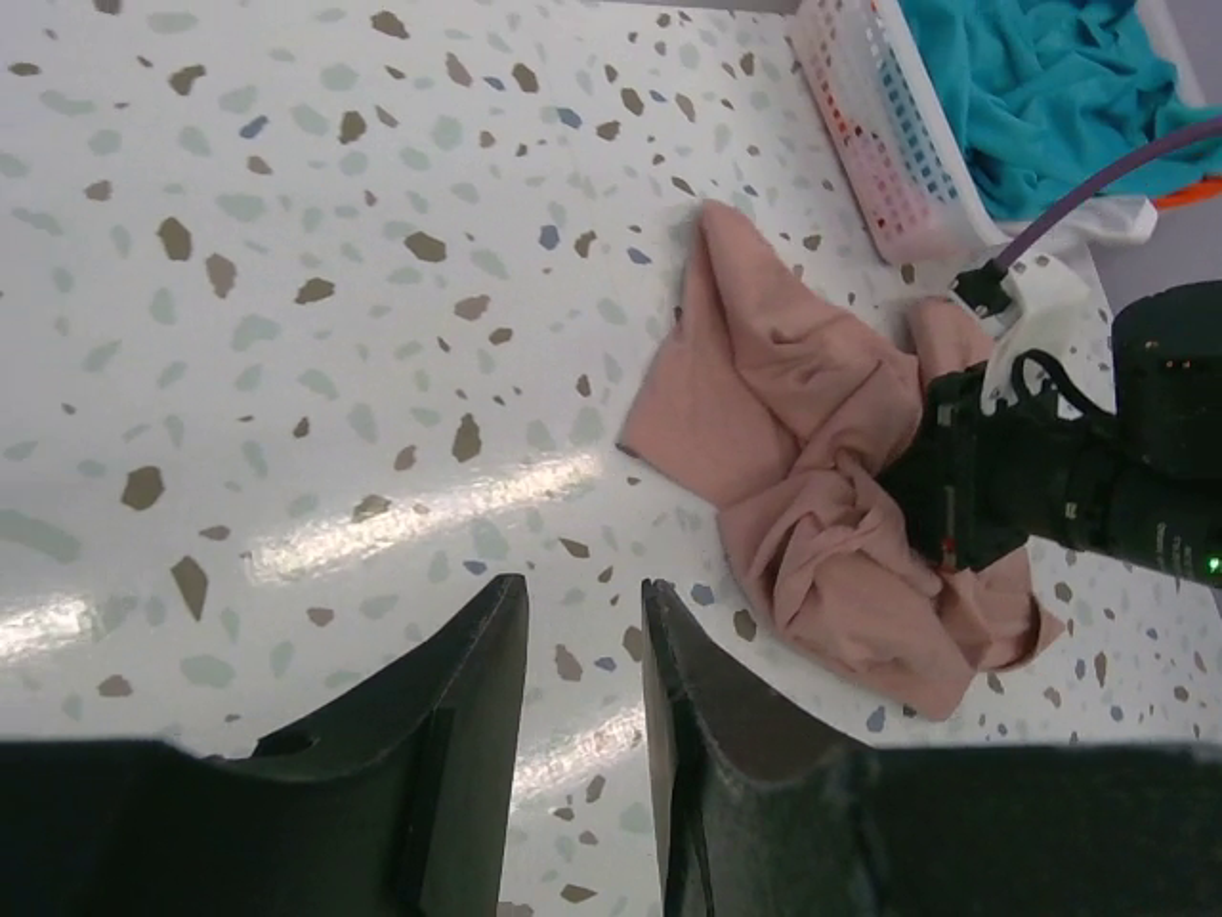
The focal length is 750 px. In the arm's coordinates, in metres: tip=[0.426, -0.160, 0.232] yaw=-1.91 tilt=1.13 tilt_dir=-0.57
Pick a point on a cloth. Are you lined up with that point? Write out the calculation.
Cloth: at (774, 405)
Spot straight below the gripper: (393, 618)
Offset right in the image ≈ 0.213 m
Offset up in the image ≈ 0.128 m
Image right, in the arm's axes = (cos(yaw), sin(yaw)) = (cos(-1.91), sin(-1.91)) = (-0.333, -0.943)
Image up, in the arm's axes = (-sin(yaw), cos(yaw)) = (0.943, -0.333)
Move = offset right × image right + offset up × image up = 0.213 × (-0.333, -0.943) + 0.128 × (0.943, -0.333) = (0.050, -0.243) m
Goal = tip + move = (0.426, -0.160) + (0.050, -0.243) = (0.476, -0.403) m
Length of the move = √(0.050² + (-0.243)²) = 0.248 m
Lined up (within 0.02 m)? 0.248 ≥ 0.02, so no
